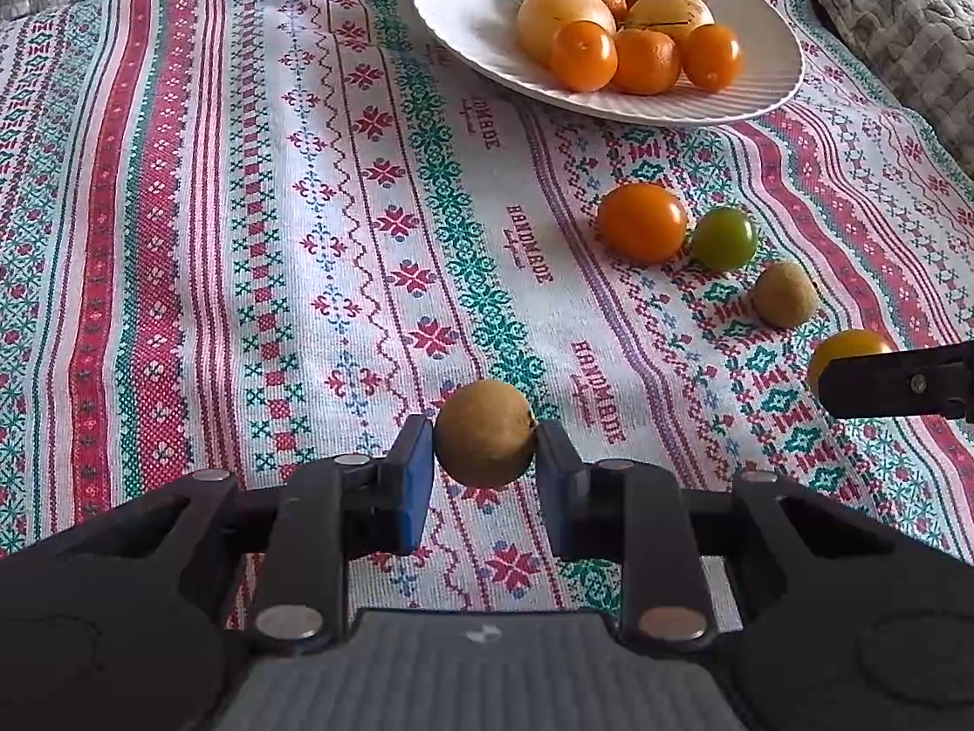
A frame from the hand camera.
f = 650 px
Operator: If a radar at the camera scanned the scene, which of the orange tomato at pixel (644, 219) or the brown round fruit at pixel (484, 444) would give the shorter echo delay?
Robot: The brown round fruit
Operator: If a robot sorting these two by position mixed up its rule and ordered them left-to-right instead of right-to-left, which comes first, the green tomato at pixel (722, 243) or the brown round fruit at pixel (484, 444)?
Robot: The brown round fruit
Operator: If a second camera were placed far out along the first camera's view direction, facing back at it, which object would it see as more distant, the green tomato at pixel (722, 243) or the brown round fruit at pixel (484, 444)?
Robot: The brown round fruit
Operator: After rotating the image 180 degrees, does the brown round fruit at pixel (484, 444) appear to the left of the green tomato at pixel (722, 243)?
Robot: No
